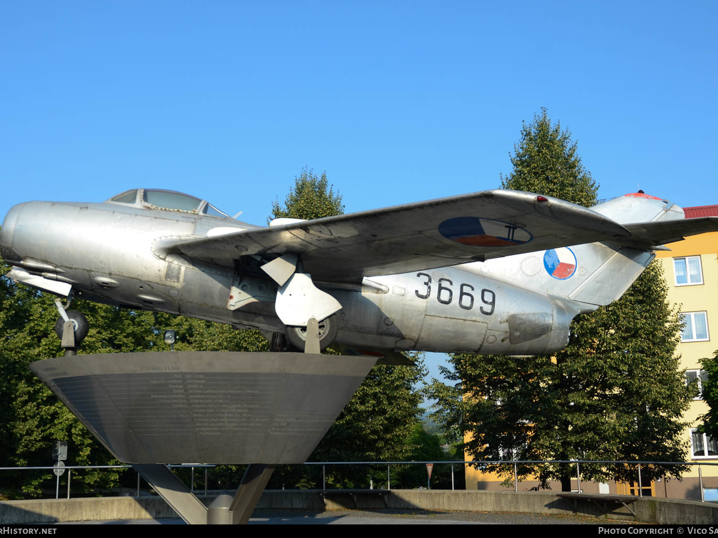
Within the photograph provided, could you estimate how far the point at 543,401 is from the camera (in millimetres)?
24697

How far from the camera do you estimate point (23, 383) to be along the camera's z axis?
35.9m

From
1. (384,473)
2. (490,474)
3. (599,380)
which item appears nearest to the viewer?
(599,380)

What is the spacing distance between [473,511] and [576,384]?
24.1 feet

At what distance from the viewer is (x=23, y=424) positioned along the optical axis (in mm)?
34469

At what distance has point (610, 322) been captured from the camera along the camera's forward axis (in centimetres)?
2504

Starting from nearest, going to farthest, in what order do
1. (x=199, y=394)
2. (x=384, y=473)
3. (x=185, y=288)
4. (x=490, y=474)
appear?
(x=199, y=394), (x=185, y=288), (x=384, y=473), (x=490, y=474)

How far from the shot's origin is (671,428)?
80.4ft

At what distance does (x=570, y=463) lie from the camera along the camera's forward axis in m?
22.8

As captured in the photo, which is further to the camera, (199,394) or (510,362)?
(510,362)

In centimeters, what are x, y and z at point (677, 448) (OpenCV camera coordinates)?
(1171, 660, 2516)

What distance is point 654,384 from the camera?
24118 mm

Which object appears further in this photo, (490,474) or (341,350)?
(490,474)

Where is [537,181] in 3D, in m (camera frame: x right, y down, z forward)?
(7.44, -3.66, 28.61)

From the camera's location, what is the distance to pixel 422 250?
11.7 m

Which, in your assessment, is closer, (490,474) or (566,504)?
(566,504)

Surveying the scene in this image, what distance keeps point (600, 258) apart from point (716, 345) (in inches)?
1243

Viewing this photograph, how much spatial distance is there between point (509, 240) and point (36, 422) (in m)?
31.5

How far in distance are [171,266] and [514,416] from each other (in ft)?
56.6

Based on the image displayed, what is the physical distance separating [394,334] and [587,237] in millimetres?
4562

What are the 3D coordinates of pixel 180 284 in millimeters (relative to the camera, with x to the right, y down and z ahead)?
(-3153, 268, 12206)

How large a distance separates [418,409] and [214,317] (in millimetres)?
17763

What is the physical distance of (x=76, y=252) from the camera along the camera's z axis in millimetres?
12033
